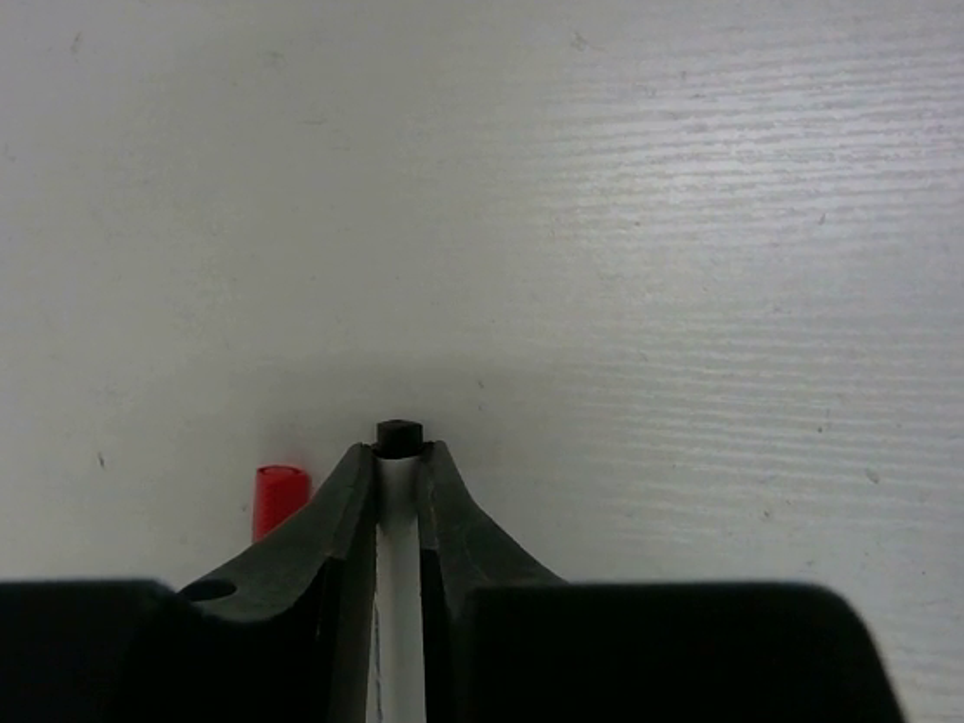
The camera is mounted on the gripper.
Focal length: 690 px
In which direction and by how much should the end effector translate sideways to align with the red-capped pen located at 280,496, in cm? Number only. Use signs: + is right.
-2.7

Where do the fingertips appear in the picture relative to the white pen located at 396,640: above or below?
Above.

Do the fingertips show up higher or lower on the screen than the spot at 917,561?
Higher.

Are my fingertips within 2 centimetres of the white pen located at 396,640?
No.

